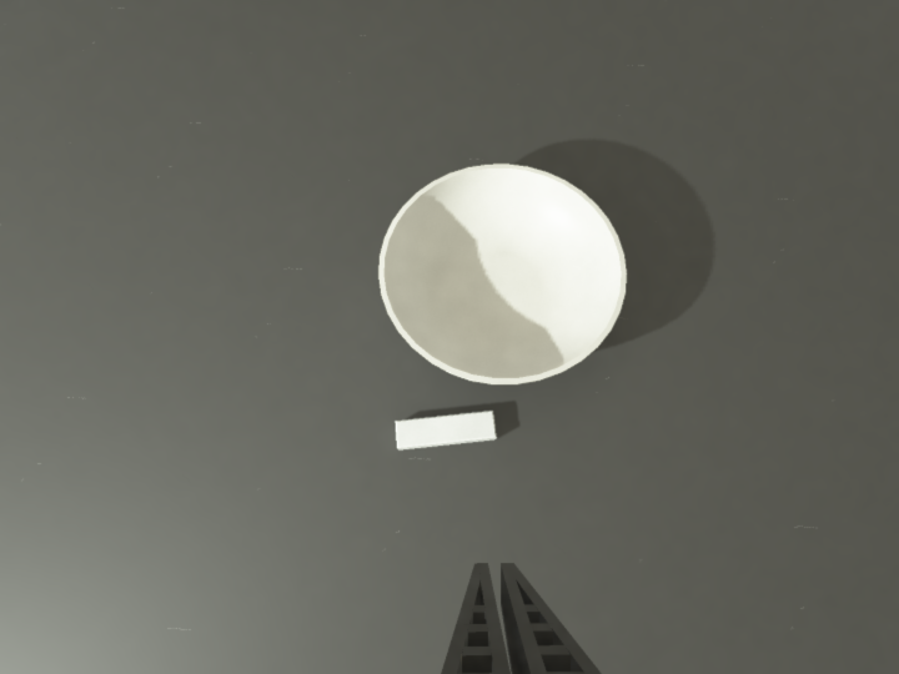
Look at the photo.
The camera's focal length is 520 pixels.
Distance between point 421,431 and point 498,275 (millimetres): 112
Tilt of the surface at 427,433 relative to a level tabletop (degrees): 0
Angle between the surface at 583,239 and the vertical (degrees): 39
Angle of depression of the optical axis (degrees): 69
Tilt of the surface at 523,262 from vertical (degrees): 90
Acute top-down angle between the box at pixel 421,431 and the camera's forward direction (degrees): 87
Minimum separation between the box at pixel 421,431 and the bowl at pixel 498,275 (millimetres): 19
